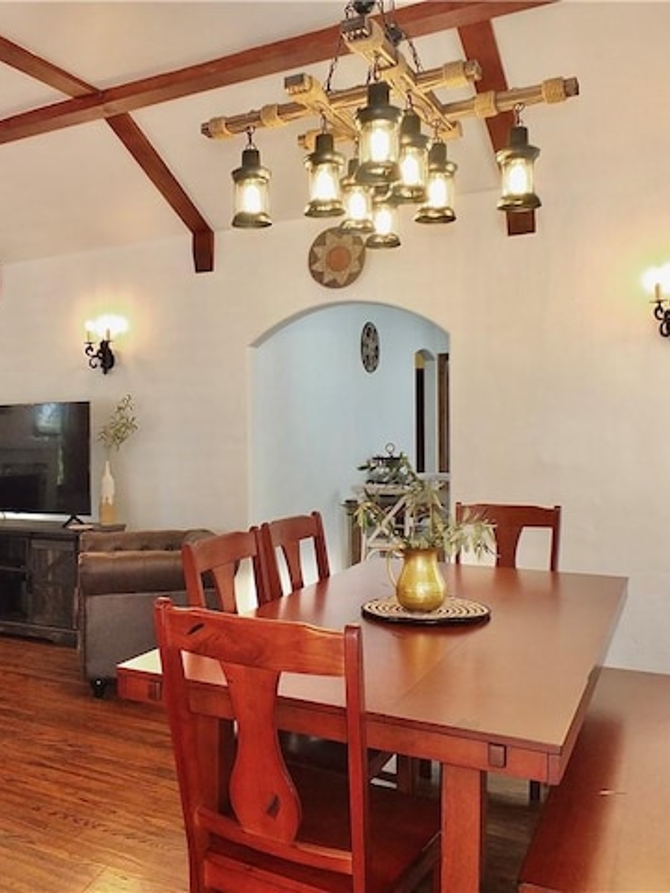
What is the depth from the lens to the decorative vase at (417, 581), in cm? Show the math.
Edges: (421, 548), (421, 613)
Real span across the view ≈ 20.3 cm
Span in the image = 613 − 548 = 65 px
Focal length ≈ 810 px
Distance from the camera = focal length × real span ÷ span in the image = 810 × 20.3 ÷ 65 = 253.0 cm
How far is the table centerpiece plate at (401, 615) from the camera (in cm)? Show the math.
Edges: (361, 612), (490, 610)
Real span across the view ≈ 39.7 cm
Span in the image = √((490 − 361)² + (612 − 610)²) = 129 px
Distance from the camera = focal length × real span ÷ span in the image = 810 × 39.7 ÷ 129 = 249.3 cm
